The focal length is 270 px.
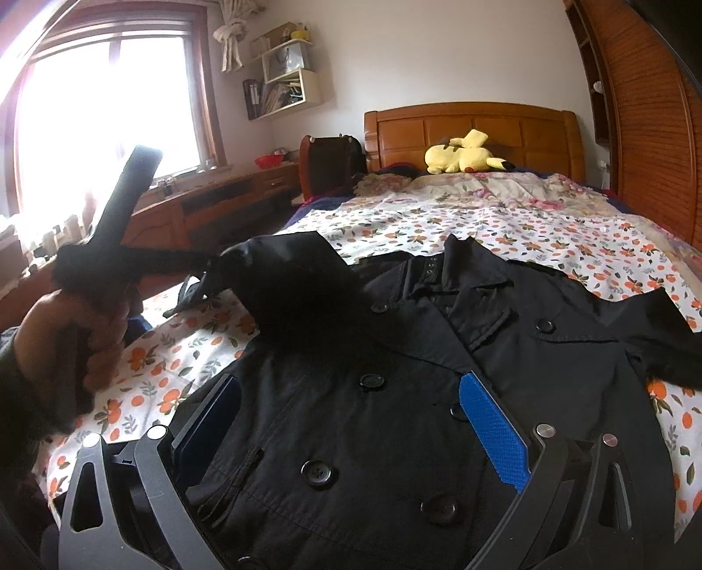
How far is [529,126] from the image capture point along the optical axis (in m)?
1.141

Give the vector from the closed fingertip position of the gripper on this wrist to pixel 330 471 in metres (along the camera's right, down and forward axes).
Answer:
(-0.017, 0.093, 0.040)

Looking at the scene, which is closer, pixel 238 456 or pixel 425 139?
pixel 238 456

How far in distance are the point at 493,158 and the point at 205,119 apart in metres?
1.910

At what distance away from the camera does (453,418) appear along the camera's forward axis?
193 mm

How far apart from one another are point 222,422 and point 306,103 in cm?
215.3

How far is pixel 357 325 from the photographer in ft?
1.109

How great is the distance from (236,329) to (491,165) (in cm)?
145.3

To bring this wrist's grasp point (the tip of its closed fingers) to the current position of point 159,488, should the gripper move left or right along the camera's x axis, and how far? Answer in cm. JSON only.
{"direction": "left", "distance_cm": 5.0}

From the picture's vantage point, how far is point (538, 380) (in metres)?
0.203

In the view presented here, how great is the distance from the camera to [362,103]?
159.3cm

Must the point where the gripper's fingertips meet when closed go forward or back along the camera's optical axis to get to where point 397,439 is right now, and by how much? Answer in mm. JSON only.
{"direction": "forward", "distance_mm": 58}

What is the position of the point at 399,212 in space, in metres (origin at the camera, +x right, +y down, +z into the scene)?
(0.155, -0.274, 0.830)

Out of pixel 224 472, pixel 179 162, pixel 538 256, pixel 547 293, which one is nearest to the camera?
pixel 224 472

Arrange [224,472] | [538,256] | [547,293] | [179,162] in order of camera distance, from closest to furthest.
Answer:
[224,472] → [547,293] → [538,256] → [179,162]

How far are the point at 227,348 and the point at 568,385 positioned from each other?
0.409m

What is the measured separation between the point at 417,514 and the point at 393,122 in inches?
76.74

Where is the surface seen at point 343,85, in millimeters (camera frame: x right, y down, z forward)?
(-65, -1597, 1559)

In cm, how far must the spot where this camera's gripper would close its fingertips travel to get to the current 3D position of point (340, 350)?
17.1

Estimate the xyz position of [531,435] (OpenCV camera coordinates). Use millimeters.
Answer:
(56, 43, 62)

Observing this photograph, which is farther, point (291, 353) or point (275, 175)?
point (275, 175)

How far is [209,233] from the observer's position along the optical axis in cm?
120.9

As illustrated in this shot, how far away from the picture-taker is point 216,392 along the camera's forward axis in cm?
9.2

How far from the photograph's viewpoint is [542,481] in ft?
0.141

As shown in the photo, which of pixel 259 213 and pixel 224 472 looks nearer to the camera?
pixel 224 472

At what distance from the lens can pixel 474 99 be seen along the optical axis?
4.173 feet

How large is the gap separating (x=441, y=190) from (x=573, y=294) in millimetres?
1052
